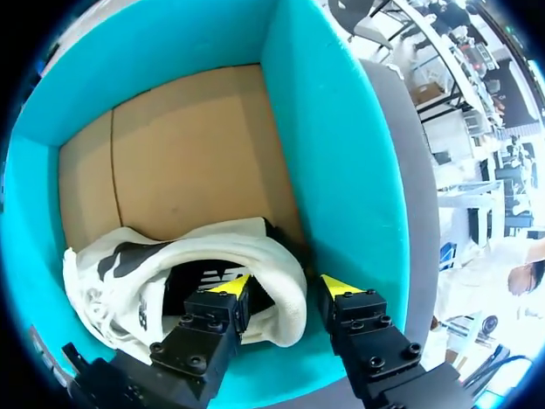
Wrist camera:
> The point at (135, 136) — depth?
6.4 inches
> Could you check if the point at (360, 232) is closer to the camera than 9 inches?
Yes
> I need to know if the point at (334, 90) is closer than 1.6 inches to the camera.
No
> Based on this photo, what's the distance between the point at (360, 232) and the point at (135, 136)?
9.7 inches
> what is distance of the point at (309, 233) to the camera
7.7 inches
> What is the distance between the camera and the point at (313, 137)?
5.1 inches
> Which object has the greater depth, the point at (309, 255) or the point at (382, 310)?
The point at (309, 255)
